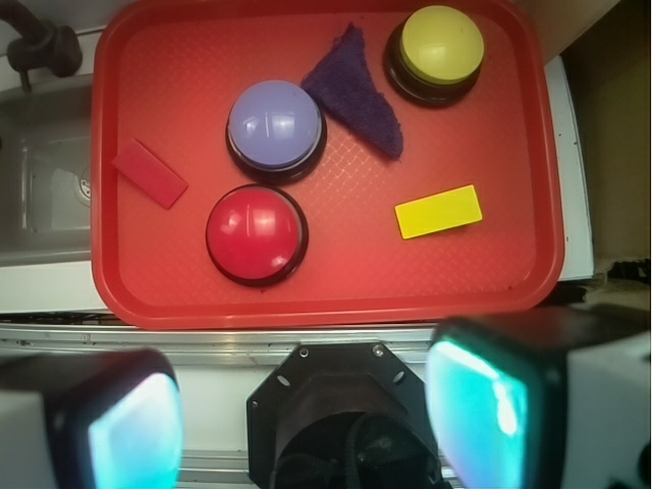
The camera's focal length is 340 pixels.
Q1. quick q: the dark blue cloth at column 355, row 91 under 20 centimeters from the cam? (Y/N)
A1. N

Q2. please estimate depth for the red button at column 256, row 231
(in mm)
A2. Roughly 260 millimeters

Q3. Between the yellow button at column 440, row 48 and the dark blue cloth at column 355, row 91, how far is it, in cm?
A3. Roughly 7.9 centimeters

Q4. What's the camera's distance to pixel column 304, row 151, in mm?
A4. Roughly 265 millimeters

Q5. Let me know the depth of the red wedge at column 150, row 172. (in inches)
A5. Roughly 11.2 inches

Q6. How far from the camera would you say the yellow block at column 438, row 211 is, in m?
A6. Roughly 0.286 meters

